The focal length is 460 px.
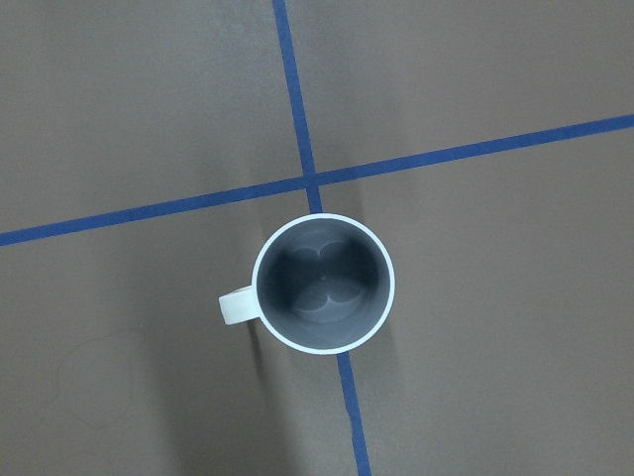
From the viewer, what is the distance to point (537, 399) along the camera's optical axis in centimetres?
36.3

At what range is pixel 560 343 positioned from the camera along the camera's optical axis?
14.31 inches

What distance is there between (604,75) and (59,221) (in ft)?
1.494

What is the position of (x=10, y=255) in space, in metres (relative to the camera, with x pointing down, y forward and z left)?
(0.015, 0.369, 0.249)

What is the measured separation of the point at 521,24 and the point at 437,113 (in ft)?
0.328

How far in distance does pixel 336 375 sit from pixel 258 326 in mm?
73

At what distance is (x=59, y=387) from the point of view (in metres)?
0.367

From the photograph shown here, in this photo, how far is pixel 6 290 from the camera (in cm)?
36.9

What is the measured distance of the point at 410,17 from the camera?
1.217ft

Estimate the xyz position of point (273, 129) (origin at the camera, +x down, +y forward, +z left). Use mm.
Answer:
(-86, 370, 36)

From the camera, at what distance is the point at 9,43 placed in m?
0.374

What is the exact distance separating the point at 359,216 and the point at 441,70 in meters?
0.135

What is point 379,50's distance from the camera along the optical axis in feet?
1.216

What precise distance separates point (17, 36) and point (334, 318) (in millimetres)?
347

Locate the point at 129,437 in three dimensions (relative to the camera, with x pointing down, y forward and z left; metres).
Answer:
(0.161, 0.365, 0.151)

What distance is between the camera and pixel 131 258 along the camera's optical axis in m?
0.369

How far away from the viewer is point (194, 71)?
0.372 m

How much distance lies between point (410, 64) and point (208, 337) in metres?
0.273
